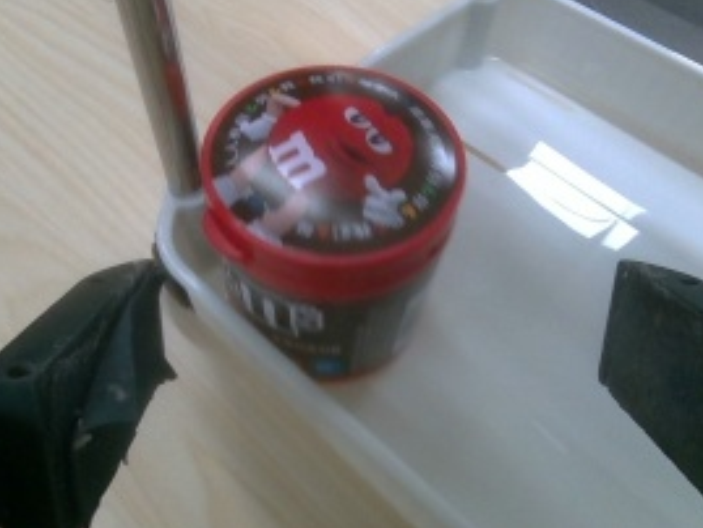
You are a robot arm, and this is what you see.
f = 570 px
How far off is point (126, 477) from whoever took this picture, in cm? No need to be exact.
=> 20 cm from the camera.
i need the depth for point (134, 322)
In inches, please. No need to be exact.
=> That's 3 in.
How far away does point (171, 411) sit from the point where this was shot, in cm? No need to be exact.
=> 21 cm.
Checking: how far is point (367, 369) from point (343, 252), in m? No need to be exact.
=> Around 0.06 m, point to point.
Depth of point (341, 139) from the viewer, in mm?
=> It's about 137 mm away.
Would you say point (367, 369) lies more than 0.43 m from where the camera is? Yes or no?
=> No.
